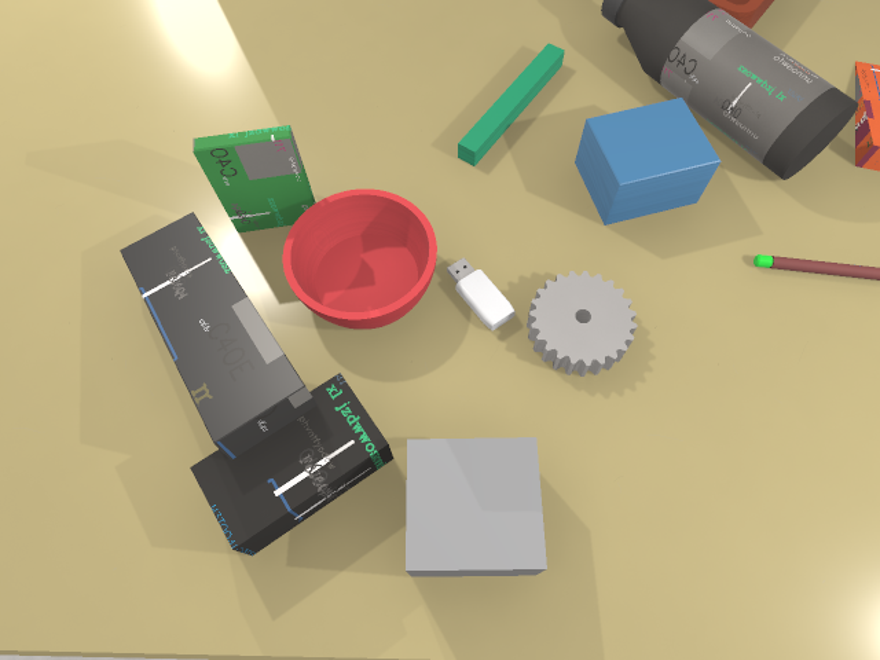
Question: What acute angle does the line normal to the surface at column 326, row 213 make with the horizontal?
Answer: 10°

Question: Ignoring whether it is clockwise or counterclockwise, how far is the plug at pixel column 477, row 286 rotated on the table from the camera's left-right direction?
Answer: 55°

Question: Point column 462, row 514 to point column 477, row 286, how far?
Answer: 5.1 inches

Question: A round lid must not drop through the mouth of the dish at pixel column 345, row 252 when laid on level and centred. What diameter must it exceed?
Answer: 2.9 inches

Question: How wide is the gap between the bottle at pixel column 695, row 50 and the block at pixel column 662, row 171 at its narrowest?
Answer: 0.8 inches

